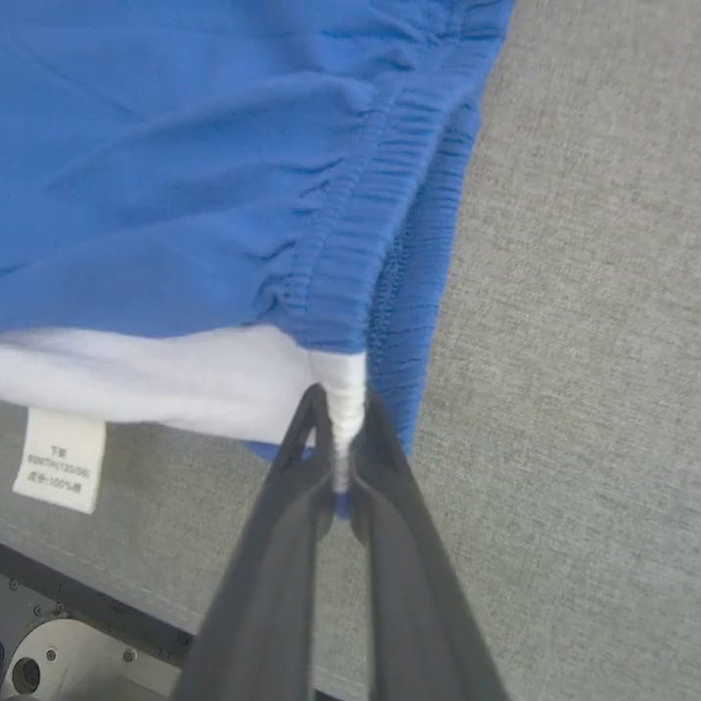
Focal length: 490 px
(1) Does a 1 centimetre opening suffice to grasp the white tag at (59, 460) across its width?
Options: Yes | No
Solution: No
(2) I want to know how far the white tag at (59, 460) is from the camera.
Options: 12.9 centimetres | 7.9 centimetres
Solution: 12.9 centimetres
